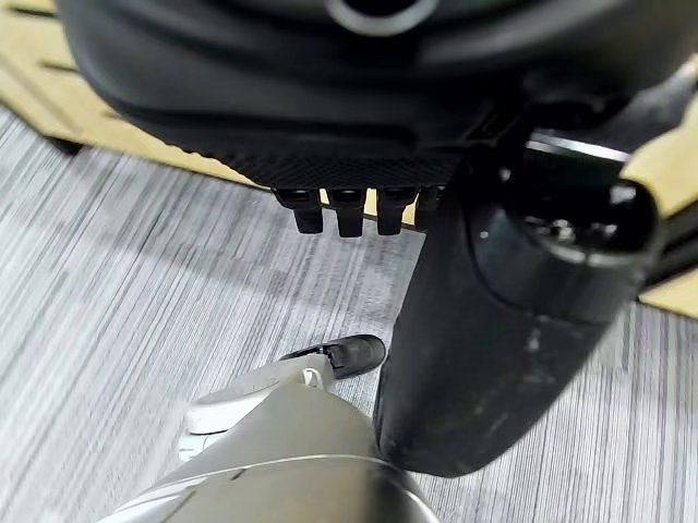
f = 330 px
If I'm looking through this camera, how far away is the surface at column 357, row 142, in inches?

2.2 in

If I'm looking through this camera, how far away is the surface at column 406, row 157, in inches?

2.6 in

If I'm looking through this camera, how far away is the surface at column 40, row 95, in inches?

22.3 in

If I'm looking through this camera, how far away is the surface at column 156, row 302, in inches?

25.8 in

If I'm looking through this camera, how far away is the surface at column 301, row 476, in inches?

4.4 in

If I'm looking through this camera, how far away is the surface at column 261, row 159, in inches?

3.0 in

